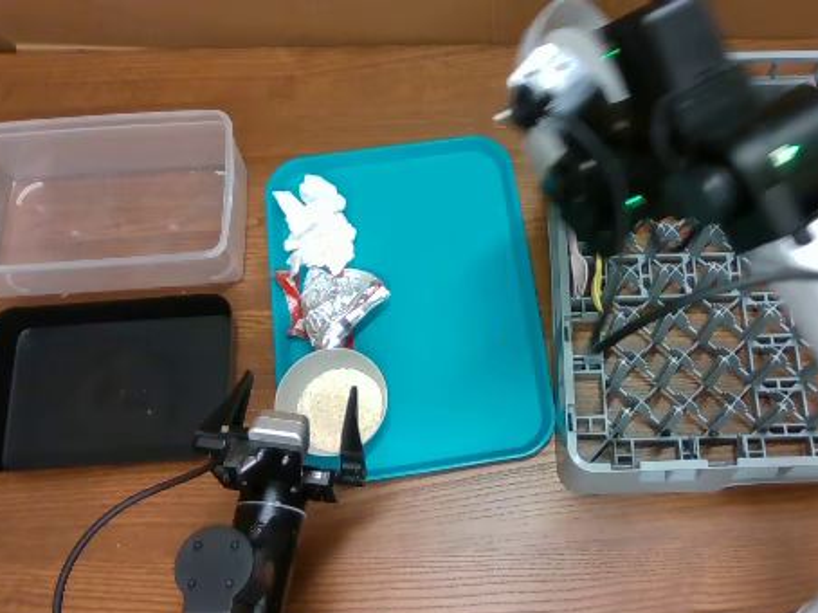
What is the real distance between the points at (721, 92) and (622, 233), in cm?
14.5
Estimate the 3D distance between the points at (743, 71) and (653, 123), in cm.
5.9
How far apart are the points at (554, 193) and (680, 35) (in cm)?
14.2
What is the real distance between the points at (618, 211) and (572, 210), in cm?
3.1
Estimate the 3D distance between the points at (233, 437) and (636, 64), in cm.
49.7
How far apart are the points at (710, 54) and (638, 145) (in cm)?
8.8
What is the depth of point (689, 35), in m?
0.436
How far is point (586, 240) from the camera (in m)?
0.558
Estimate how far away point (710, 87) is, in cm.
44.4
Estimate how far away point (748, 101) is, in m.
0.452
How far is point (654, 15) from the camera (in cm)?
42.9
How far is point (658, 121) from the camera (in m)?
0.478
